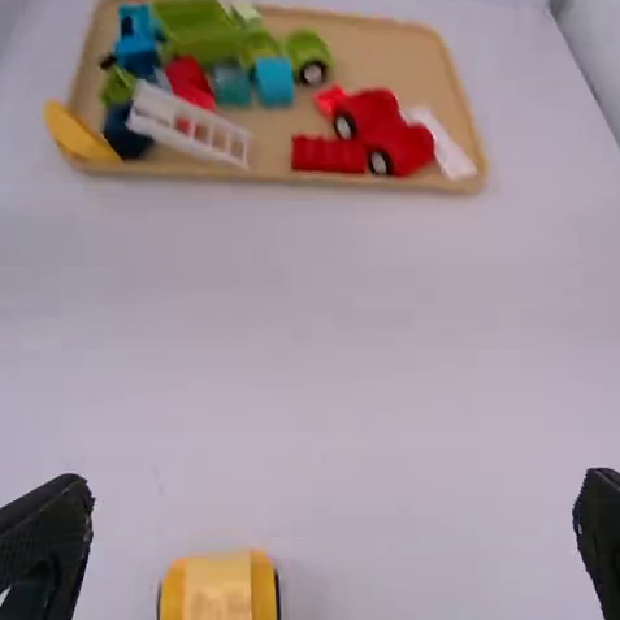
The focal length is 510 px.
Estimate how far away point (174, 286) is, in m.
0.37
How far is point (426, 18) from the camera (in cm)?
63.3
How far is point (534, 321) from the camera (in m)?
0.41
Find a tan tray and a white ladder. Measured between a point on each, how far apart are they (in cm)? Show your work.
Tan tray: at (403, 57), depth ≈ 56.8 cm
White ladder: at (195, 131), depth ≈ 42.7 cm
Offset across the image ≈ 23.6 cm
Depth offset = 56.8 − 42.7 = 14.1 cm
Distance = √(offset across the image² + depth offset²) = √(23.6² + 14.1²) = 27.5 cm
